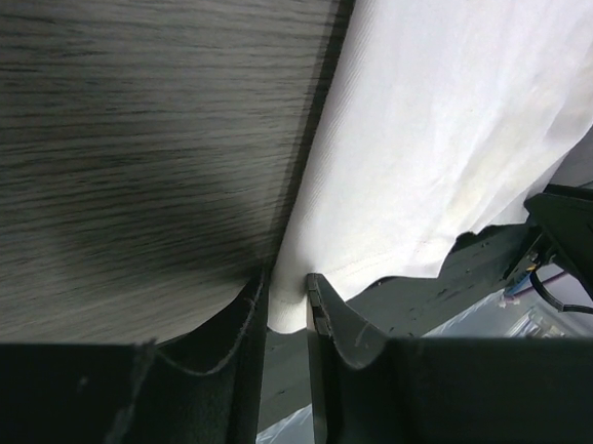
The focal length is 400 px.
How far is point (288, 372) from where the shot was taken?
219 mm

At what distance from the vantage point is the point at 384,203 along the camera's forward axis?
15.8cm

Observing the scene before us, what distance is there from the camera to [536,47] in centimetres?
16.0

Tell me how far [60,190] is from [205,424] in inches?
2.32

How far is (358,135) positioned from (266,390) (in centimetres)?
15.1

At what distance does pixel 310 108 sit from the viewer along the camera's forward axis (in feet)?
0.368

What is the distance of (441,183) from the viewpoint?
17.9cm

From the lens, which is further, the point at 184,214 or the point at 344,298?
the point at 344,298

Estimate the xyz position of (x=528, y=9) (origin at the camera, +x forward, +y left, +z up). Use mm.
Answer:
(140, -81, 74)

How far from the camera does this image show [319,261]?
152mm

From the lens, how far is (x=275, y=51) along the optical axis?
9.5 centimetres

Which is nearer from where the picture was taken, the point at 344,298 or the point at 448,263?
the point at 344,298

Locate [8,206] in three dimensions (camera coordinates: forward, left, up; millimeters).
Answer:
(80, 57, 3)

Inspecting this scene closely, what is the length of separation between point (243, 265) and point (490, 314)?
461 millimetres

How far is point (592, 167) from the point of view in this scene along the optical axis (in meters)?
0.363

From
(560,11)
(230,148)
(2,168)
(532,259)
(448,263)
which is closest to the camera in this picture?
(2,168)

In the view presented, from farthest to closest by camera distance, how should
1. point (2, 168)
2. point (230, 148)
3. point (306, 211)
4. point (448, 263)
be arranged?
point (448, 263)
point (306, 211)
point (230, 148)
point (2, 168)

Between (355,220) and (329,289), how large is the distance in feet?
0.132

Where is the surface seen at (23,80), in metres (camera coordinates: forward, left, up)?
(0.069, 0.047, 0.024)

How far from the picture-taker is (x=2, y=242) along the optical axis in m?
0.083

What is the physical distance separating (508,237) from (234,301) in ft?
0.961

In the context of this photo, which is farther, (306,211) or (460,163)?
(460,163)

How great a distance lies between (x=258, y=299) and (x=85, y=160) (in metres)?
0.055
